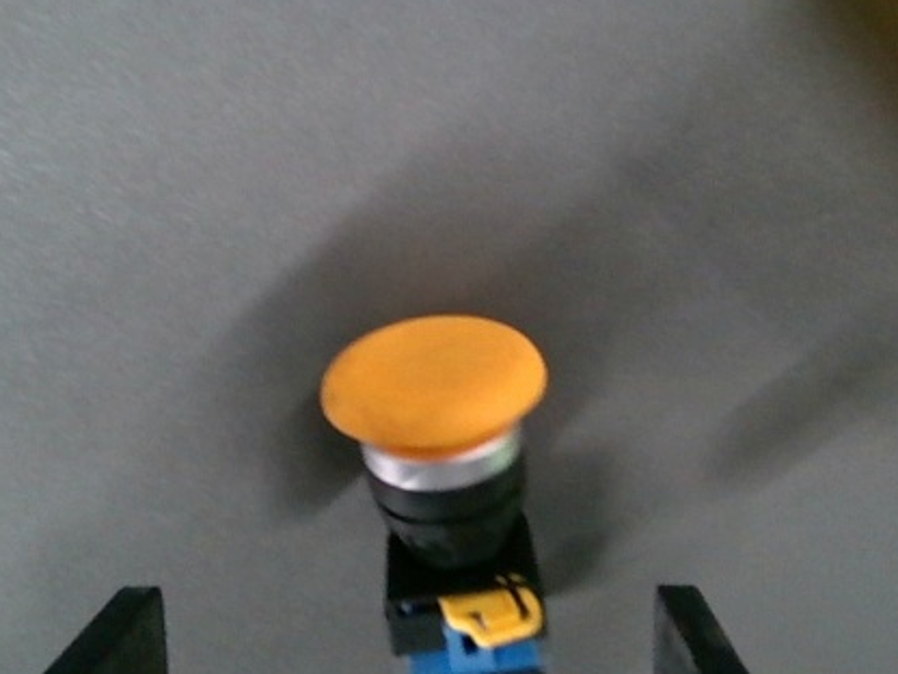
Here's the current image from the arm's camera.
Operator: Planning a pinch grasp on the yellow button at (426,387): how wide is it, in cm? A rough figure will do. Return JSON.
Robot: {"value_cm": 4}
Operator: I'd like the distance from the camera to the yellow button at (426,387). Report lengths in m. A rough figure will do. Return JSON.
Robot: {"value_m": 0.14}
